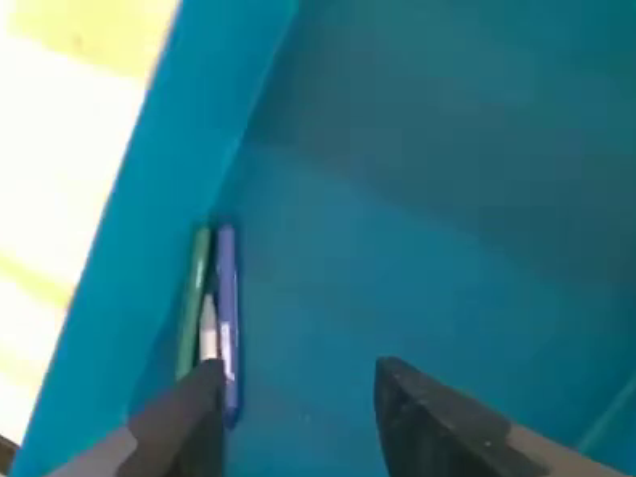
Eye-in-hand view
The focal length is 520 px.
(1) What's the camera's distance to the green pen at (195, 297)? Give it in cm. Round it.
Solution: About 21 cm.
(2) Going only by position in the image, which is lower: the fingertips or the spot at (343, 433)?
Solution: The spot at (343, 433).
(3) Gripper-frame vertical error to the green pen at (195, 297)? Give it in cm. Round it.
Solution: 2 cm down.
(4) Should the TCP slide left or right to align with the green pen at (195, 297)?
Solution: Left.
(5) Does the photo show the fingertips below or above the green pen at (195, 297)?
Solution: Below.
